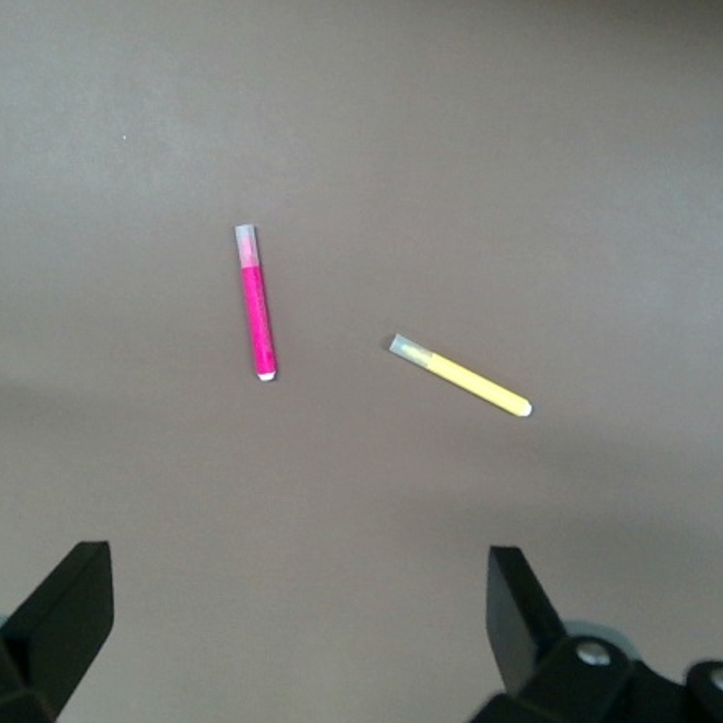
1. Which is horizontally closer to the image's left edge, the magenta pen at (243, 231) or the yellow pen at (408, 350)?
the magenta pen
2. Seen from the wrist camera, should the robot steer its gripper left or right to approach the yellow pen at (408, 350)?
right
3. Which side of the magenta pen at (243, 231) would you tap to send it away from the middle of the picture, right or left?
right
